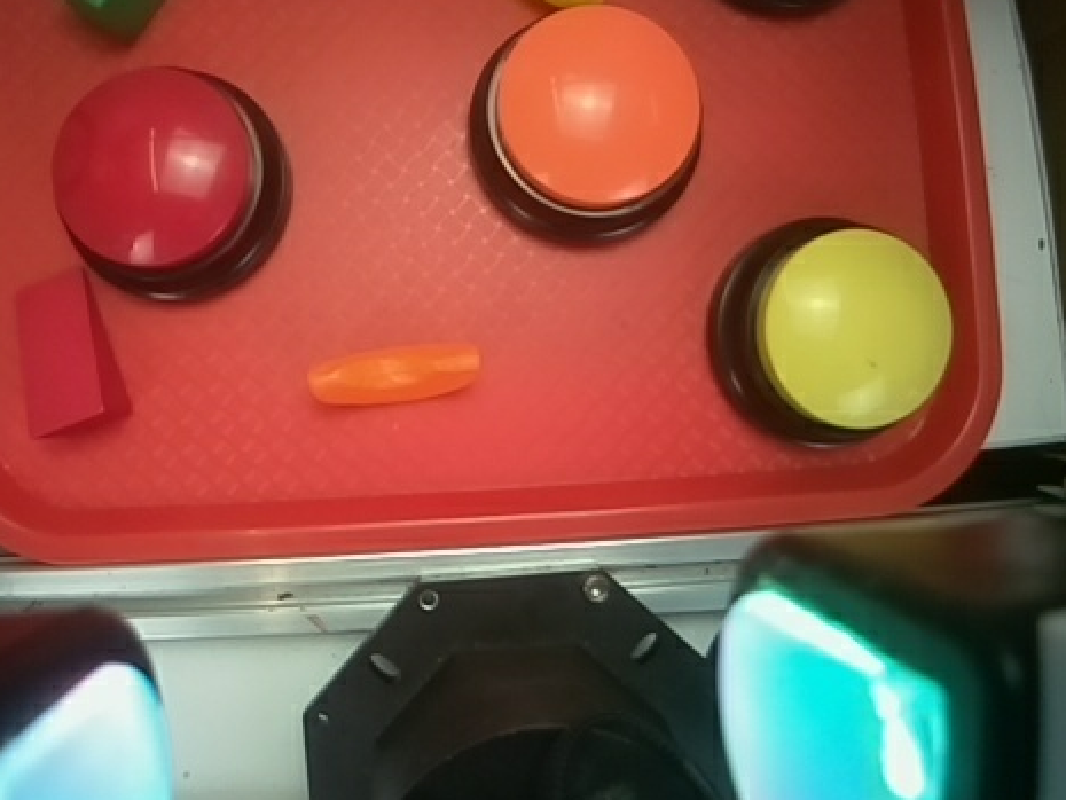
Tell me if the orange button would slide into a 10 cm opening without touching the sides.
Yes
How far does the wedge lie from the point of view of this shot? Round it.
Approx. 27 cm
